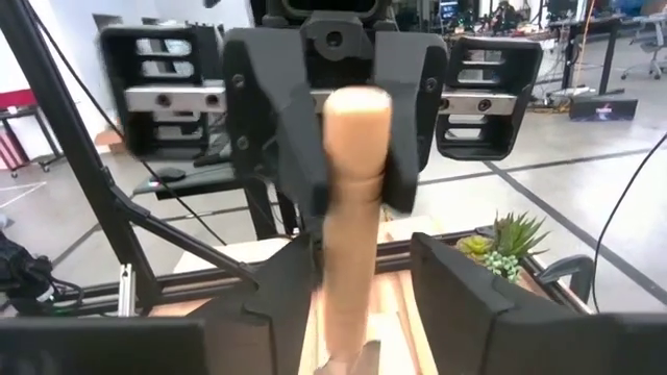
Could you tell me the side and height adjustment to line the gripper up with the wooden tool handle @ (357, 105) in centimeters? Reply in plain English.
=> 0.4 cm left and 4.7 cm up, roughly.
